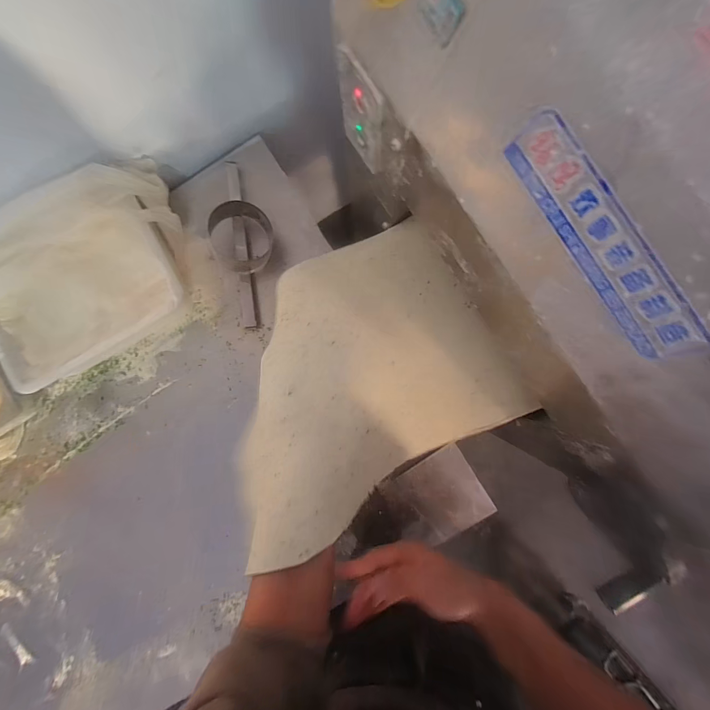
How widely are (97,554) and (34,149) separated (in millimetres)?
973

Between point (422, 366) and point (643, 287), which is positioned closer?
point (643, 287)

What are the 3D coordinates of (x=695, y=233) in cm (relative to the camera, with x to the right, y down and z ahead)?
(19.9, -7.1, 19.4)

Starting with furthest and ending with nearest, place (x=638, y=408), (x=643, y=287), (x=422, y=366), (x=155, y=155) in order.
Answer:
1. (x=155, y=155)
2. (x=422, y=366)
3. (x=638, y=408)
4. (x=643, y=287)

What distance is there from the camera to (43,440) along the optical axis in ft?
2.06

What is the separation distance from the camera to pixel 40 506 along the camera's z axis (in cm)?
62.4

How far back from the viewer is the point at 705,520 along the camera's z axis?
0.26 meters

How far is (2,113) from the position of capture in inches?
29.81

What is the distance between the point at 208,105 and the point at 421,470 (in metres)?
0.69

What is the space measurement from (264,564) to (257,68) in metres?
0.70

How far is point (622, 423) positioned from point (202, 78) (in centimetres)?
69.5

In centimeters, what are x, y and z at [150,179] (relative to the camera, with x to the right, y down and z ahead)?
(-33.5, -28.7, 54.3)

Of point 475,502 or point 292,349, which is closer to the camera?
point 292,349

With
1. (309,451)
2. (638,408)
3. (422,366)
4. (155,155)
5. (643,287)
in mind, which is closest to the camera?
(643,287)

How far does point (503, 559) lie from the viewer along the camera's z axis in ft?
4.44

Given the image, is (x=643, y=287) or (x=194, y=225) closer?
(x=643, y=287)

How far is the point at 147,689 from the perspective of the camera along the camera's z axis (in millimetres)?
607

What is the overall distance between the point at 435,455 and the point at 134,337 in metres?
0.59

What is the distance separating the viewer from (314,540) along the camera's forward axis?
0.36 m

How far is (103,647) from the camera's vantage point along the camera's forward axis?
62.1cm

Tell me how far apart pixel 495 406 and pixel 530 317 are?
19.0 centimetres

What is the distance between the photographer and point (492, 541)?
53.52 inches

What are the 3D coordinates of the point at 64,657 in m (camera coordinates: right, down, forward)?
(-0.542, 0.565, 0.621)
